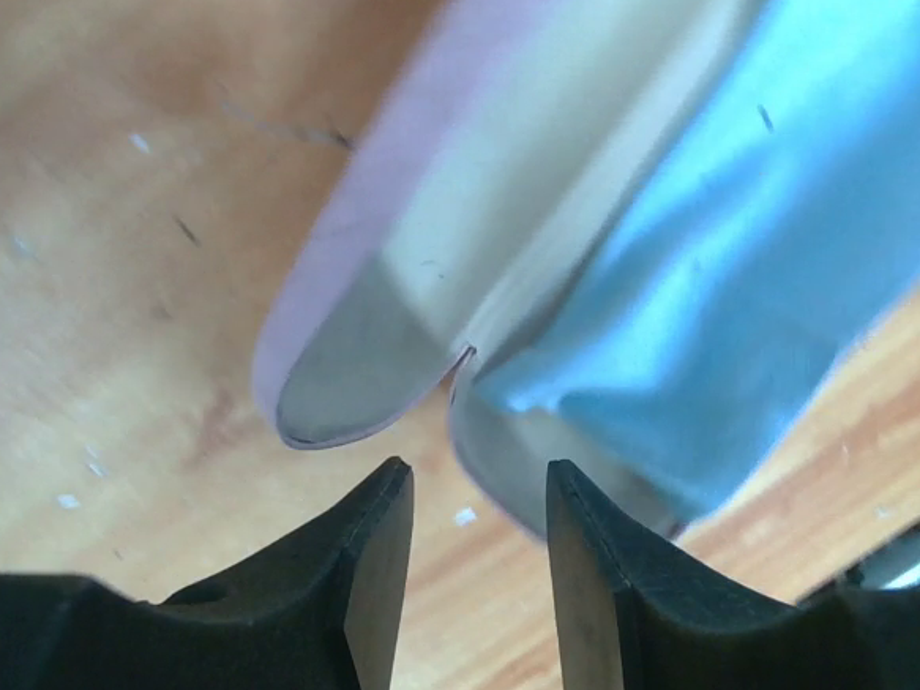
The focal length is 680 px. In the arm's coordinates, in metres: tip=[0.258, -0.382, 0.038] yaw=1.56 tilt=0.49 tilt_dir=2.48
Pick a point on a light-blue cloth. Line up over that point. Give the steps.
Light-blue cloth: pixel (889, 105)
Going straight down, the gripper lands at: (458, 430)
Gap right in the picture ≈ 0.095 m
Gap up in the picture ≈ 0.072 m
Picture right, in the arm's axes = (cos(yaw), sin(yaw)) = (cos(1.56), sin(1.56)) = (0.011, 1.000)
Picture up, in the arm's axes = (-sin(yaw), cos(yaw)) = (-1.000, 0.011)
Move = gap right × picture right + gap up × picture up = 0.095 × (0.011, 1.000) + 0.072 × (-1.000, 0.011) = (-0.071, 0.096) m
Target = tip + move = (0.258, -0.382) + (-0.071, 0.096) = (0.187, -0.286) m
Distance to move = √((-0.071)² + 0.096²) = 0.119 m
Lined up to begin with (within 0.02 m)? 0.119 ≥ 0.02, so no
